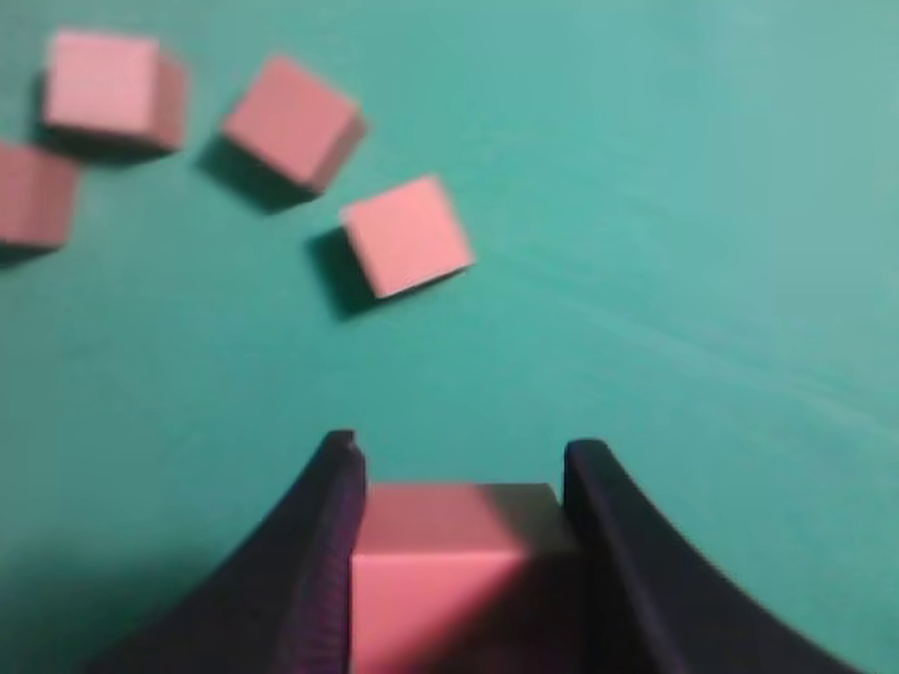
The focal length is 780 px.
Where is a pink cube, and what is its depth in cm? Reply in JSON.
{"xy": [117, 85], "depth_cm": 23.8}
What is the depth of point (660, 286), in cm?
26.9
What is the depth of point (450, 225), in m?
0.241
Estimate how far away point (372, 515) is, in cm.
11.3
